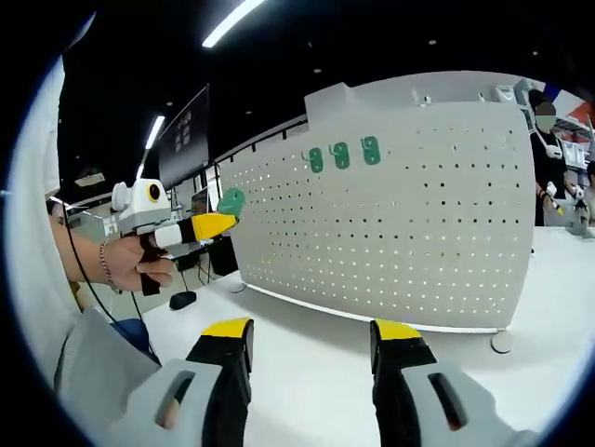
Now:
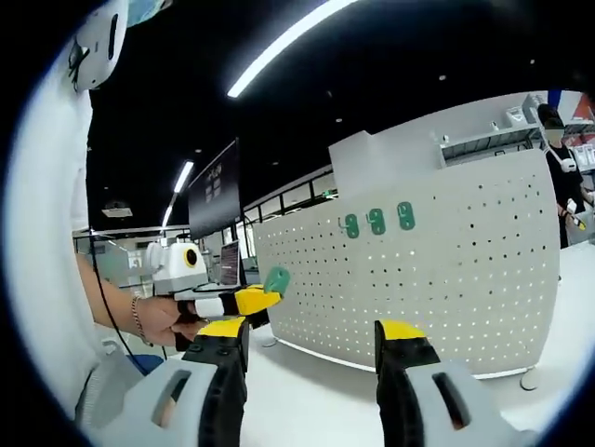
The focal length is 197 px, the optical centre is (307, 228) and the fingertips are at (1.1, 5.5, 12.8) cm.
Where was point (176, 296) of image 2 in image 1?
[138, 230]
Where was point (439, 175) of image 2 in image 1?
[407, 113]
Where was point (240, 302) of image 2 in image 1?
[196, 226]
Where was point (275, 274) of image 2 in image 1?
[231, 196]
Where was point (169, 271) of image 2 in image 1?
[133, 207]
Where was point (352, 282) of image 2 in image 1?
[316, 218]
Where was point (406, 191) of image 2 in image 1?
[373, 125]
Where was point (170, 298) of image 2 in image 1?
[134, 234]
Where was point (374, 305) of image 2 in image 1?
[338, 243]
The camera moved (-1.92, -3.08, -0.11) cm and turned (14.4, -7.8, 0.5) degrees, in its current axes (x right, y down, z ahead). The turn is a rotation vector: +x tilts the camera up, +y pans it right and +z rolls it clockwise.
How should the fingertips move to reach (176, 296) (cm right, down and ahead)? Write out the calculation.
In image 1: (138, 230)
Lens distortion: too large to triangulate
Depth by eye ≈ 18.9 cm
Right of the camera ≈ -15.9 cm
Down from the camera ≈ 8.2 cm
Offset = (right, down, depth) - fingertips = (-15.9, 8.2, 18.9) - (1.1, 5.5, 12.8) = (-17.0, 2.7, 6.1) cm
Would the fingertips close on that exact spot? no
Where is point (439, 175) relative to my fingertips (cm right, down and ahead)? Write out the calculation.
In image 1: (407, 113)
Lens distortion: too large to triangulate
Depth by eye ≈ 23.9 cm
Right of the camera ≈ 19.6 cm
Down from the camera ≈ -8.0 cm
Offset = (right, down, depth) - fingertips = (19.6, -8.0, 23.9) - (1.1, 5.5, 12.8) = (18.5, -13.5, 11.1) cm
Would the fingertips close on that exact spot? no
